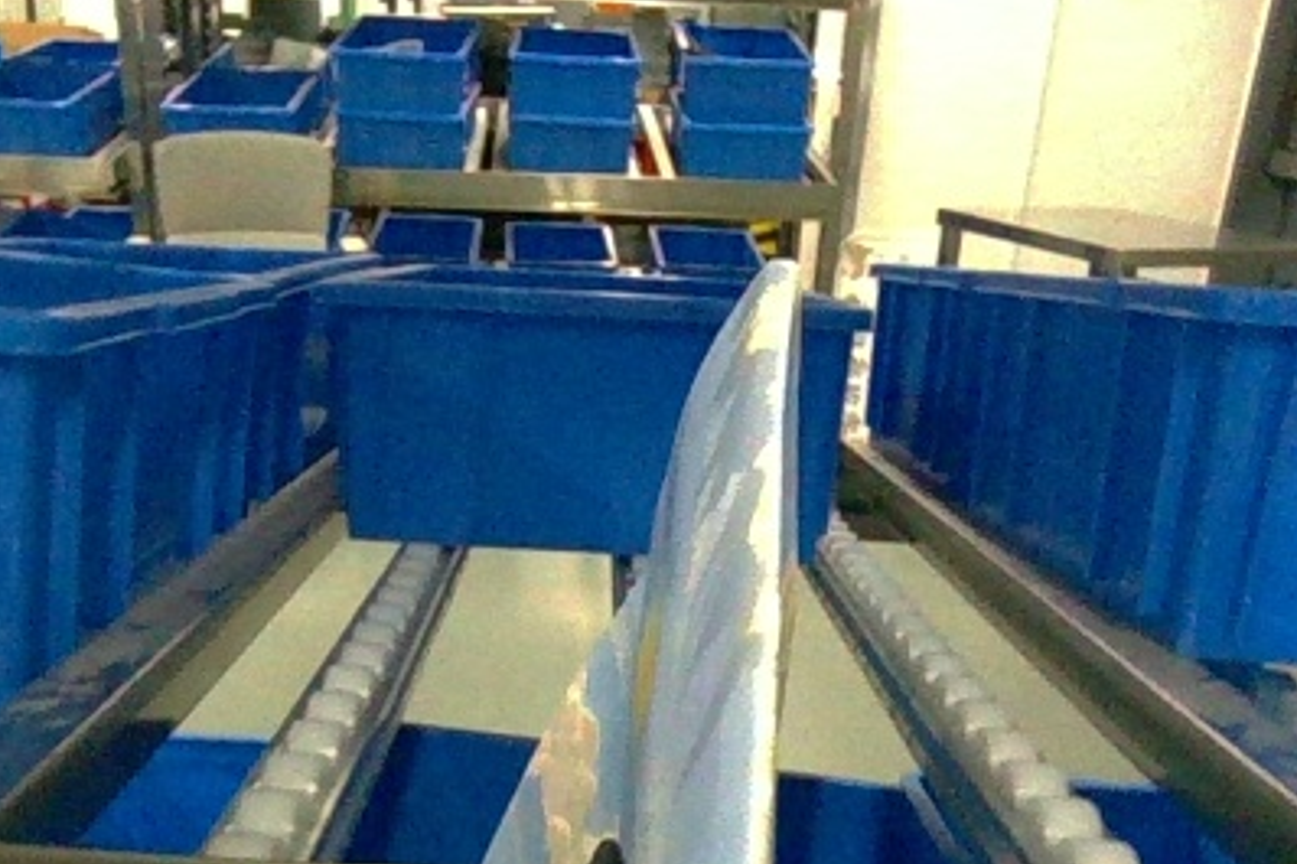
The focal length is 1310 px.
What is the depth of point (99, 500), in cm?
55.6
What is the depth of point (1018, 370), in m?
0.883
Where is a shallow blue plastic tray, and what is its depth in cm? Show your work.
Location: (1275, 471)
Opposite edges: (1206, 658), (1230, 290)
Size in the image = √((1230 - 1206)² + (658 - 290)²) = 369 px
Physical size ≈ 17.3 cm
Distance from the camera = focal length × physical size / size in the image = 1310 × 17.3 / 369 = 61.4 cm
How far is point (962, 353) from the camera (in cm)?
99.6
